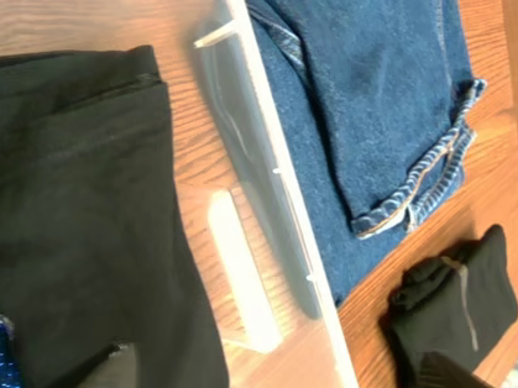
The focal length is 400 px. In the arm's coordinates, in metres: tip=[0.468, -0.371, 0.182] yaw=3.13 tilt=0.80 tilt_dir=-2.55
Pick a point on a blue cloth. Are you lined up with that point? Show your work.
Blue cloth: pixel (377, 90)
Spot straight below the gripper: (126, 297)
Gap right in the image ≈ 0.207 m
Gap up in the image ≈ 0.131 m
Image right, in the arm's axes = (cos(yaw), sin(yaw)) = (cos(3.13), sin(3.13)) = (-1.000, 0.012)
Image up, in the arm's axes = (-sin(yaw), cos(yaw)) = (-0.012, -1.000)
Move = gap right × image right + gap up × image up = 0.207 × (-1.000, 0.012) + 0.131 × (-0.012, -1.000) = (-0.209, -0.129) m
New position = tip + move = (0.468, -0.371) + (-0.209, -0.129) = (0.259, -0.500) m
Distance to move = √((-0.209)² + (-0.129)²) = 0.246 m
Lined up (within 0.02 m)? 0.246 ≥ 0.02, so no
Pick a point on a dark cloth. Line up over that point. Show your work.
Dark cloth: pixel (454, 309)
Spot straight below the gripper: (126, 297)
Gap right in the image ≈ 0.385 m
Gap up in the image ≈ -0.075 m
Image right, in the arm's axes = (cos(yaw), sin(yaw)) = (cos(3.13), sin(3.13)) = (-1.000, 0.012)
Image up, in the arm's axes = (-sin(yaw), cos(yaw)) = (-0.012, -1.000)
Move = gap right × image right + gap up × image up = 0.385 × (-1.000, 0.012) + (-0.075) × (-0.012, -1.000) = (-0.384, 0.080) m
New position = tip + move = (0.468, -0.371) + (-0.384, 0.080) = (0.084, -0.291) m
Distance to move = √((-0.384)² + 0.080²) = 0.392 m
Already lined up (within 0.02 m)? 0.392 ≥ 0.02, so no
